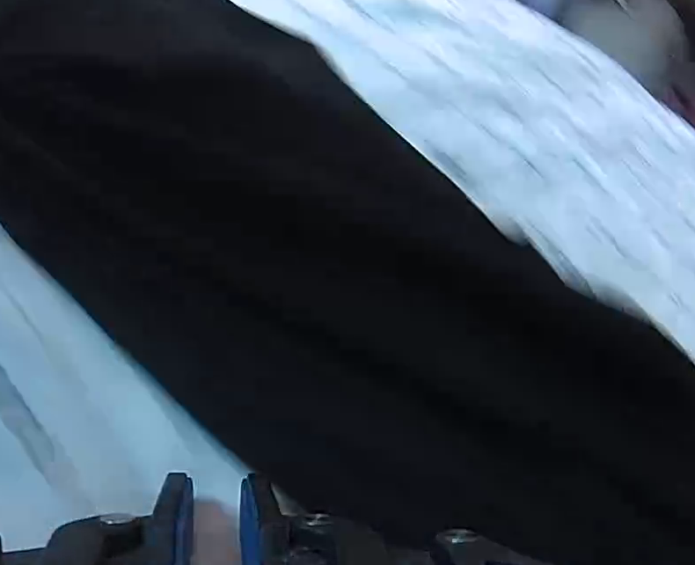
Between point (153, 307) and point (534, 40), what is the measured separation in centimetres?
59.3

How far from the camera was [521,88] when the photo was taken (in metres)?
0.497

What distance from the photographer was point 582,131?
1.607 feet

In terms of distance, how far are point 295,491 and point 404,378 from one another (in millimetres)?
52

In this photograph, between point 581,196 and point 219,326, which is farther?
point 581,196

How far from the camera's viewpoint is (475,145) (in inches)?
14.81

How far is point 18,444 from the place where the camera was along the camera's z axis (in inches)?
5.62

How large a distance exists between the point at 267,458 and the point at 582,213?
284mm

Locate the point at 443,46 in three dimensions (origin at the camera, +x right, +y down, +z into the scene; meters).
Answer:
(0.081, -0.185, 0.491)

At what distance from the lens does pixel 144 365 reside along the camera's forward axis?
166 mm

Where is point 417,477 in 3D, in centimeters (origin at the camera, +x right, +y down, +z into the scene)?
(2.1, 5.3, 17.6)

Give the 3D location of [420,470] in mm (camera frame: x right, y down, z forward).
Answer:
(21, 52, 178)

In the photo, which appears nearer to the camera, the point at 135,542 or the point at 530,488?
the point at 135,542

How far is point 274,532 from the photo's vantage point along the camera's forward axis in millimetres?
97

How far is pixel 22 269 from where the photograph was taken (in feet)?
0.556

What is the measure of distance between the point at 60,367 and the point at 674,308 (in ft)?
1.067

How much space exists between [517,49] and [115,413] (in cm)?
54.5

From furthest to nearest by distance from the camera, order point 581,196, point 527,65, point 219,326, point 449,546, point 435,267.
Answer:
point 527,65 > point 581,196 > point 435,267 > point 219,326 > point 449,546

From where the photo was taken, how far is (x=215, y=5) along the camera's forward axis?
34.3 centimetres

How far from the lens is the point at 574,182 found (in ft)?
1.332

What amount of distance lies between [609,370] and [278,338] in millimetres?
139

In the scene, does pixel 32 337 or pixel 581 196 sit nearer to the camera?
pixel 32 337

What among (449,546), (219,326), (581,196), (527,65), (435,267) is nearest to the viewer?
(449,546)
